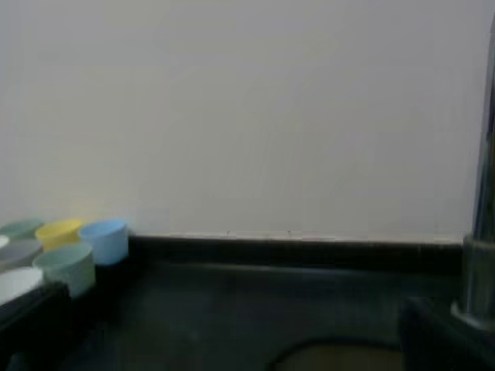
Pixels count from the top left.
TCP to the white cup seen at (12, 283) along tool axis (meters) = 0.233
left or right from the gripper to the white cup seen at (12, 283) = left
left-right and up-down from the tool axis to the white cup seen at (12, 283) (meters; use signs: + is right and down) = (-0.281, 0.229)
